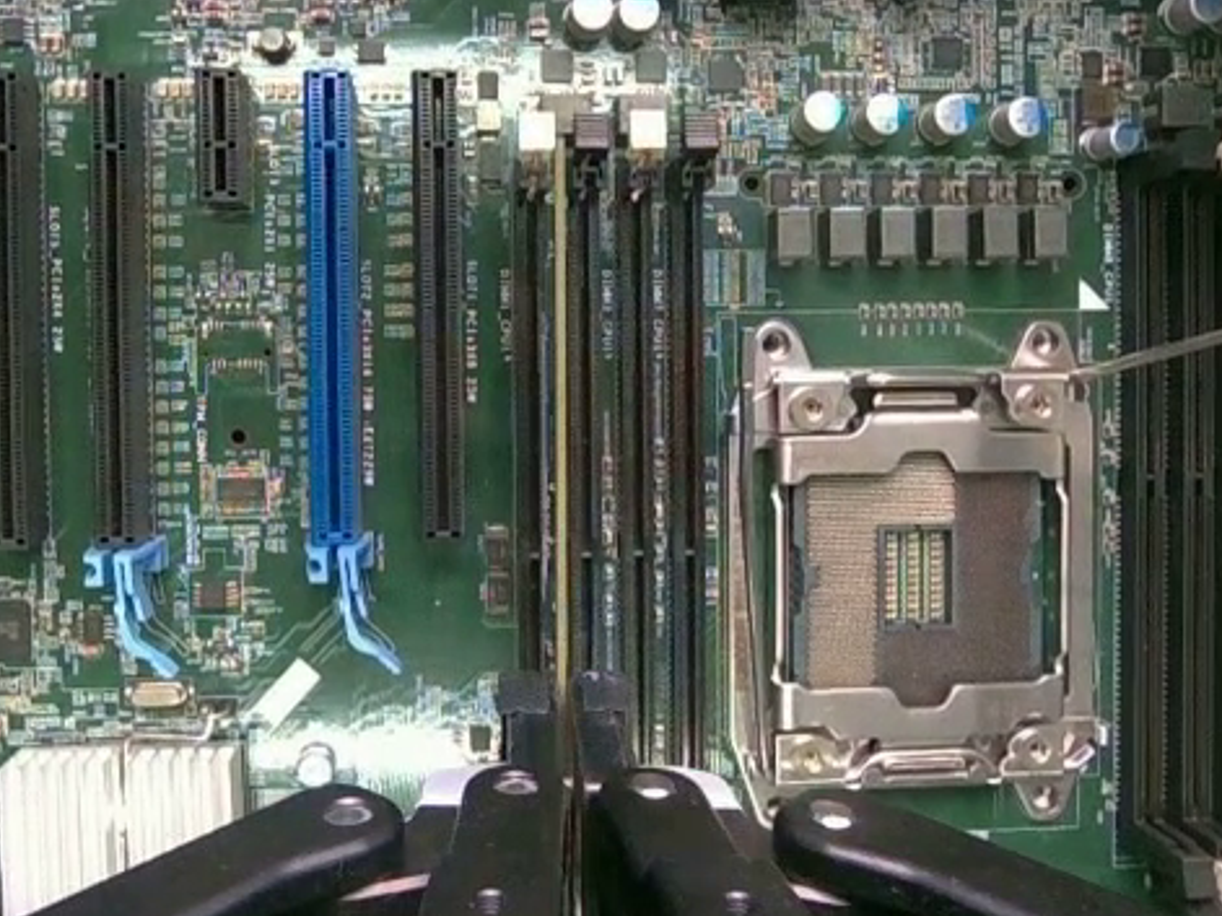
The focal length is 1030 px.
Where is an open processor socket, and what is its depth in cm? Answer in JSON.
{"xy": [919, 572], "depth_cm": 20.7}
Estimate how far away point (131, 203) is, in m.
0.197
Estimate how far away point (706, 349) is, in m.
0.205
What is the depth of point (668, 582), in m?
0.204
